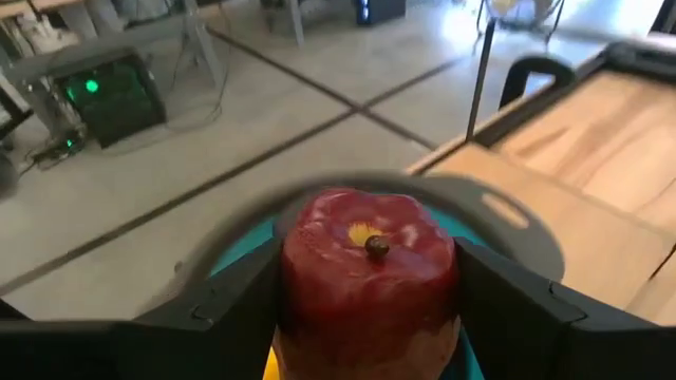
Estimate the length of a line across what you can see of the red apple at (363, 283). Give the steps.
Physical span ≈ 4.6 cm
Endpoints: (282, 283), (456, 283)
Span in pixels = 456 − 282 = 174 px
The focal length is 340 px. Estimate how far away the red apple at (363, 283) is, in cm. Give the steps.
Depth = focal length × physical span ÷ span in pixels = 340 × 4.6 ÷ 174 = 9.0 cm
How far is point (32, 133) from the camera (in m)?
2.303
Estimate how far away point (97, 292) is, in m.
1.388
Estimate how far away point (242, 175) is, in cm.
184.2
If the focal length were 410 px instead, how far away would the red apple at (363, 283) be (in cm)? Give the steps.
Depth = focal length × physical span ÷ span in pixels = 410 × 4.6 ÷ 174 = 10.8 cm
